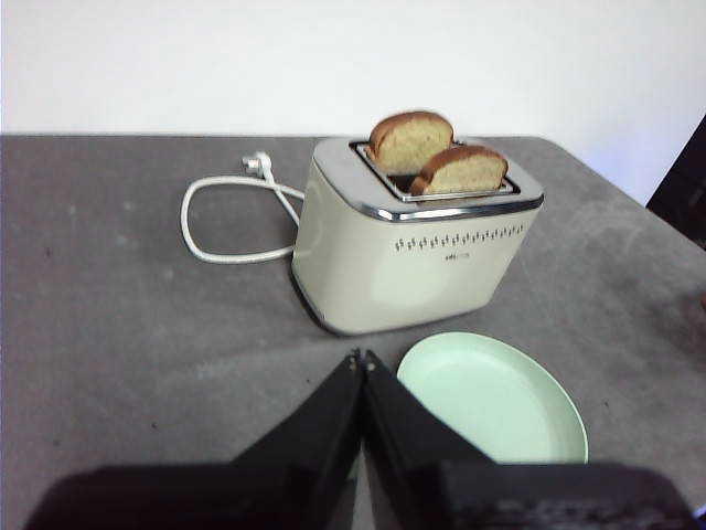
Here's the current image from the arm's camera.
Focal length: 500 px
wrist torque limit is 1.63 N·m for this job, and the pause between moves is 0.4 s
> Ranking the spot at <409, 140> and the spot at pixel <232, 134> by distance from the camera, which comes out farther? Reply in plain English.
For the spot at <409, 140> versus the spot at pixel <232, 134>, the deeper object is the spot at pixel <232, 134>.
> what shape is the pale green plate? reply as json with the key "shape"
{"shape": "round"}
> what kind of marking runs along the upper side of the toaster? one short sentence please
there's a row of small dark slanted marks running along it.
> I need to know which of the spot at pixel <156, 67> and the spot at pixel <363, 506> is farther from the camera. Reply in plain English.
Measured from the camera, the farther of the spot at pixel <156, 67> and the spot at pixel <363, 506> is the spot at pixel <156, 67>.
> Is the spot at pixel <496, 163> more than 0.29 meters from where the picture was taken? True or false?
True
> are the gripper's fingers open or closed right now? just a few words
closed, tips together
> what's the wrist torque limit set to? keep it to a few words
1.63 N·m
